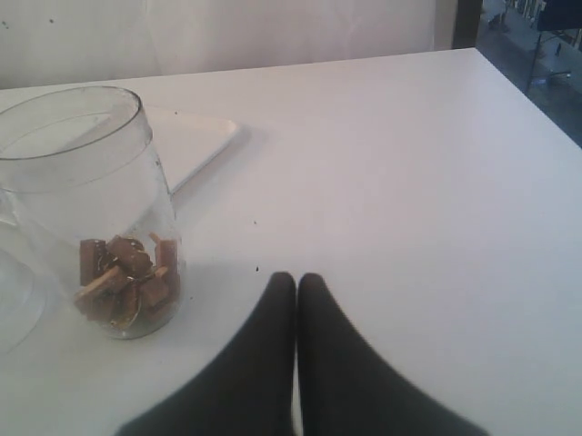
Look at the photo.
**Question:** In this picture, how far from the camera is the counter at [436, 182]? Tell me briefly.
**Answer:** I'd estimate 0.419 meters.

**Question:** Tell me which of the tray at [196, 137] and the measuring cup at [91, 210] sits nearer to the lens. Tell me briefly.
**Answer:** I'd say the measuring cup.

**Question:** For the spot at [427, 48] and the spot at [389, 258], how much farther from the camera is the first? Tell me briefly.
**Answer:** Looks like 0.378 meters.

